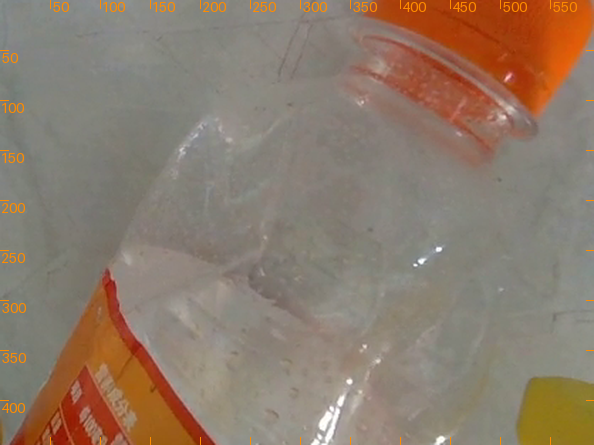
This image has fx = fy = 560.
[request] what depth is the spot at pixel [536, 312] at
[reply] 11.6 cm.
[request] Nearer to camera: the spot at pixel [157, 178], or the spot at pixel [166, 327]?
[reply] The spot at pixel [166, 327].
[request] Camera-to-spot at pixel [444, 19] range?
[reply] 7.3 cm.
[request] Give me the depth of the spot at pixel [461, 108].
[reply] 7.6 cm.
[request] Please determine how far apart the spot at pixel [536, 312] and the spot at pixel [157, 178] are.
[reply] 8.1 cm.
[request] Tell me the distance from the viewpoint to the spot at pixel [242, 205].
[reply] 8.4 cm.
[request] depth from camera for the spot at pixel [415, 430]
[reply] 7.6 cm.
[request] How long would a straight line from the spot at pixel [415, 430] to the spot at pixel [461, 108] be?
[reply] 4.3 cm.
